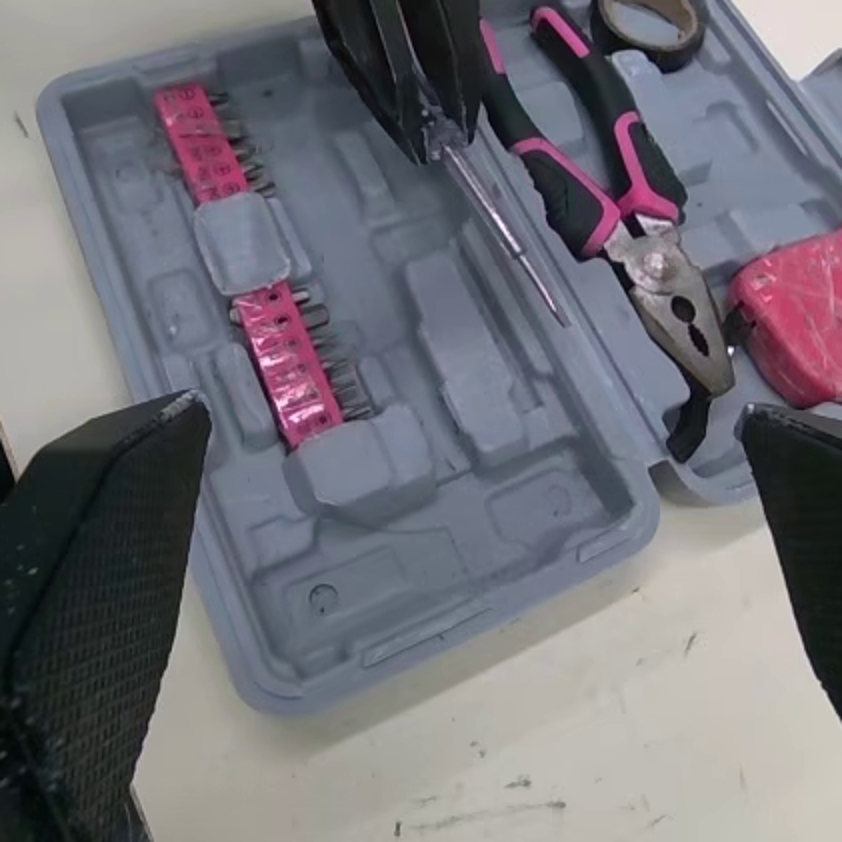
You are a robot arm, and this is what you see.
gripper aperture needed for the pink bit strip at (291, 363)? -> about 1.6 cm
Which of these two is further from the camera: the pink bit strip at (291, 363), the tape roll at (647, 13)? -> the tape roll
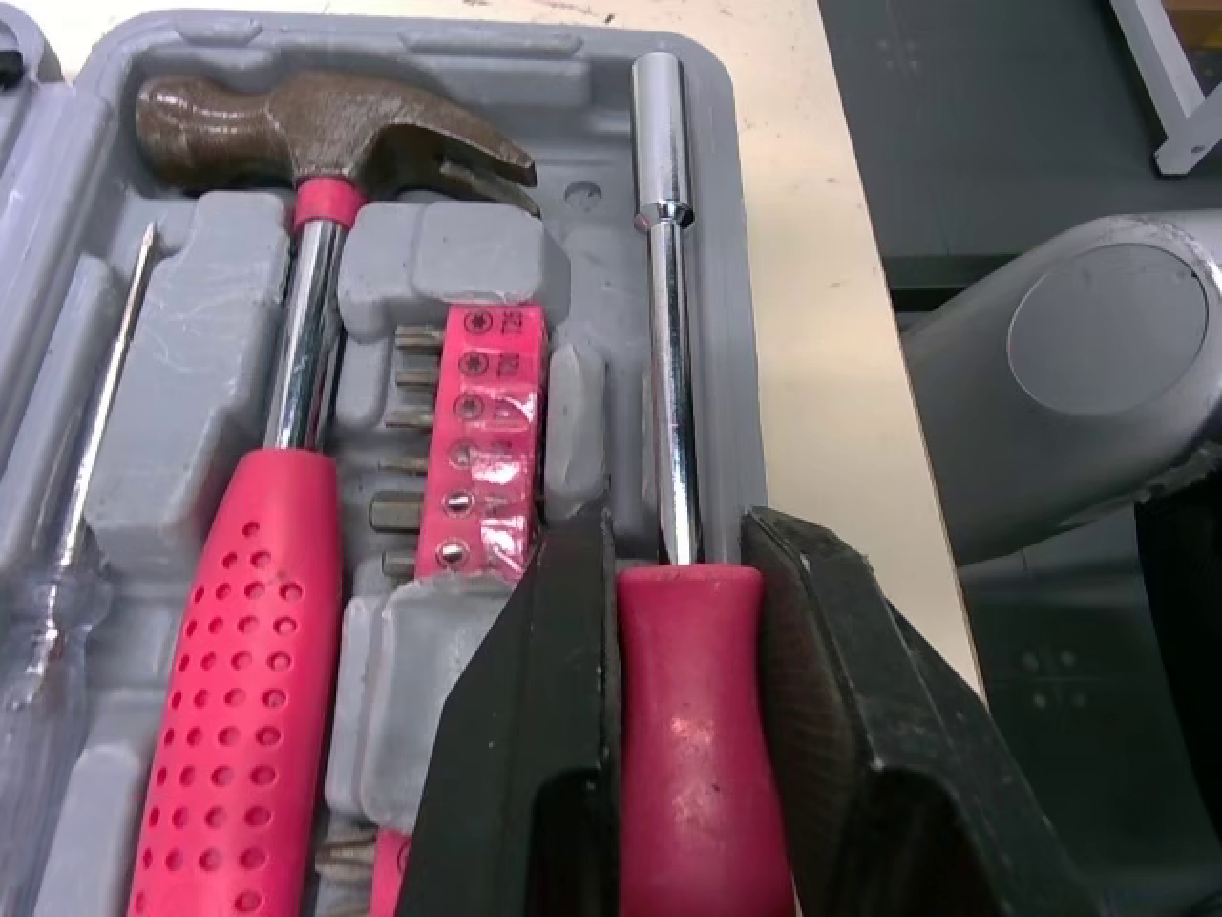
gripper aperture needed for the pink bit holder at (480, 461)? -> about 1.6 cm
